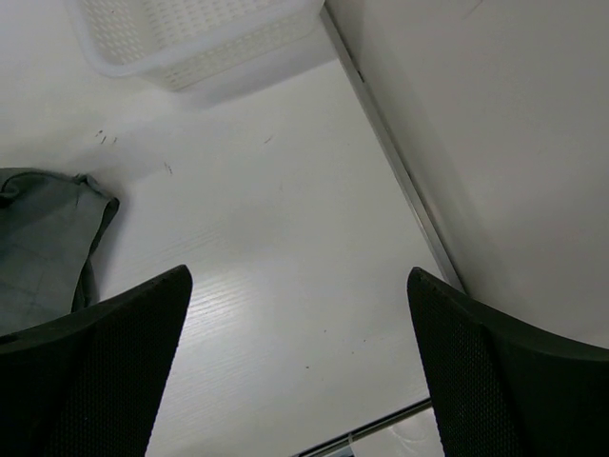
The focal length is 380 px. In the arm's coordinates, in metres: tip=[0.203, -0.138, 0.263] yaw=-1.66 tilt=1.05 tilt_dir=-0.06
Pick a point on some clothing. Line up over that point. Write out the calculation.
Clothing: at (48, 248)
Where the gripper would land: (321, 285)
Offset right in the image ≈ -0.305 m
Offset up in the image ≈ 0.040 m
Image right, in the arm's axes = (cos(yaw), sin(yaw)) = (cos(-1.66), sin(-1.66)) = (-0.089, -0.996)
Image up, in the arm's axes = (-sin(yaw), cos(yaw)) = (0.996, -0.089)
Move = offset right * image right + offset up * image up = -0.305 * (-0.089, -0.996) + 0.040 * (0.996, -0.089) = (0.067, 0.300) m
Target = tip + move = (0.203, -0.138) + (0.067, 0.300) = (0.270, 0.162) m
Distance to move = sqrt(0.067^2 + 0.300^2) = 0.307 m
Already lined up (within 0.02 m)? 0.307 >= 0.02, so no
